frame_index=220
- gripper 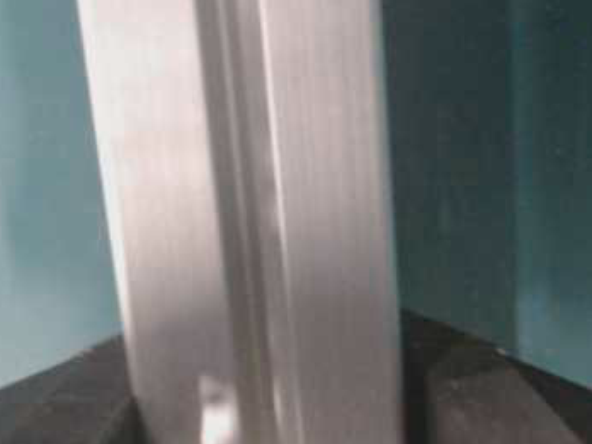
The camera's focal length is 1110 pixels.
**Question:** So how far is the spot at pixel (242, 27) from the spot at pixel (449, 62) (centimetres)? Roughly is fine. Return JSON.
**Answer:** {"value_cm": 6}

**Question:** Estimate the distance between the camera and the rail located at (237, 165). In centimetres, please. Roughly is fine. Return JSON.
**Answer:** {"value_cm": 11}

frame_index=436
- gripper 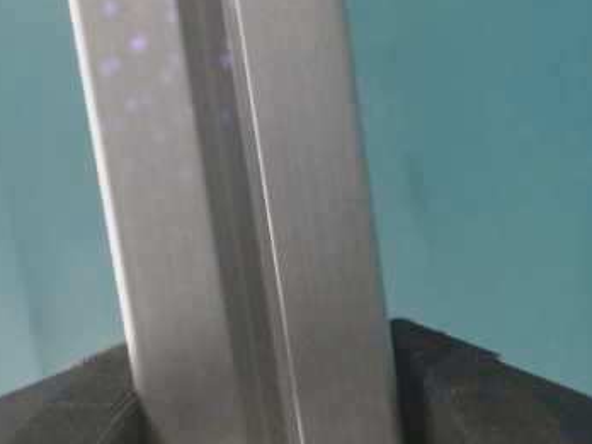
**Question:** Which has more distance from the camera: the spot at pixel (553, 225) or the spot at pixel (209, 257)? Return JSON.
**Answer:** {"value": "spot at pixel (553, 225)"}

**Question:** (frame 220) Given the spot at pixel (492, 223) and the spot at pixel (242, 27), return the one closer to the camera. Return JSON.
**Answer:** {"value": "spot at pixel (242, 27)"}

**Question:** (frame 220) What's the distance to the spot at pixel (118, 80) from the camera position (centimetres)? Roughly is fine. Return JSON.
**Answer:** {"value_cm": 11}

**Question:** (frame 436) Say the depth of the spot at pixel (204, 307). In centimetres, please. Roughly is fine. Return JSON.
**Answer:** {"value_cm": 11}

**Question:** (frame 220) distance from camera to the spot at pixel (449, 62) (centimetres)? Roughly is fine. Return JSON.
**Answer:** {"value_cm": 16}

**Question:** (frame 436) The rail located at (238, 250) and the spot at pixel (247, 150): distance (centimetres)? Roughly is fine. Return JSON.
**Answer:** {"value_cm": 1}

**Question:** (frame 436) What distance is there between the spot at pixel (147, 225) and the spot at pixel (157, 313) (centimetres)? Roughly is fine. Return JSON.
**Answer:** {"value_cm": 1}

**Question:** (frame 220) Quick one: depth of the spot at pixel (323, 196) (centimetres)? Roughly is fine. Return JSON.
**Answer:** {"value_cm": 11}

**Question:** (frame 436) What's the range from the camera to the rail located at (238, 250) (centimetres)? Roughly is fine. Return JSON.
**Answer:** {"value_cm": 11}

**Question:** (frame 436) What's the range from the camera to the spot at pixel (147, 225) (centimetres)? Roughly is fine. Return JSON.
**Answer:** {"value_cm": 11}

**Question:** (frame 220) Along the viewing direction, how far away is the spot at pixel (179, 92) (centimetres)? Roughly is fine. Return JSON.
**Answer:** {"value_cm": 11}

